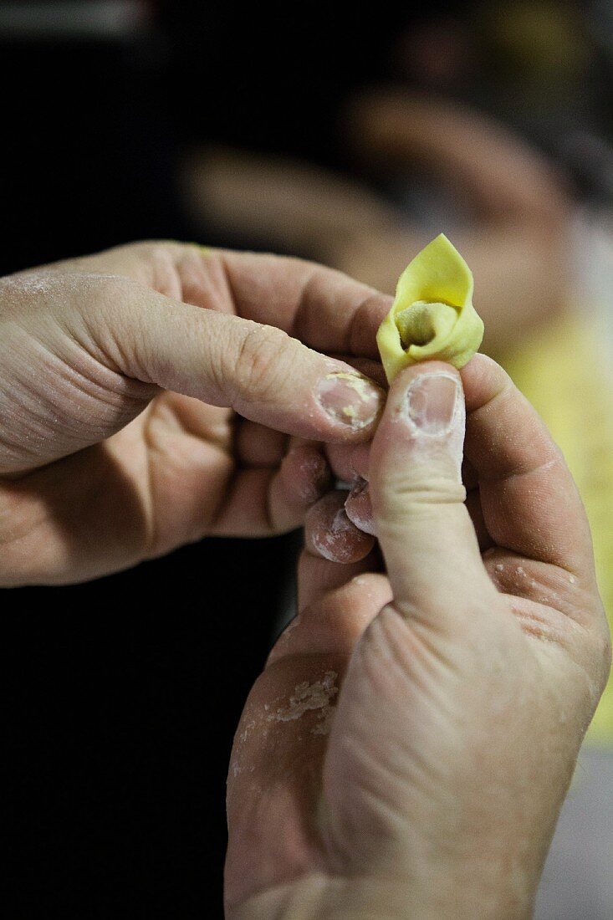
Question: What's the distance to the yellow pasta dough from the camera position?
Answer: 22.5 cm

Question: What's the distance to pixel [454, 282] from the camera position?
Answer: 22.6 cm

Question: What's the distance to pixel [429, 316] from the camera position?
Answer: 22.5 cm

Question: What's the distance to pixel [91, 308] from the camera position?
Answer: 23.9 cm

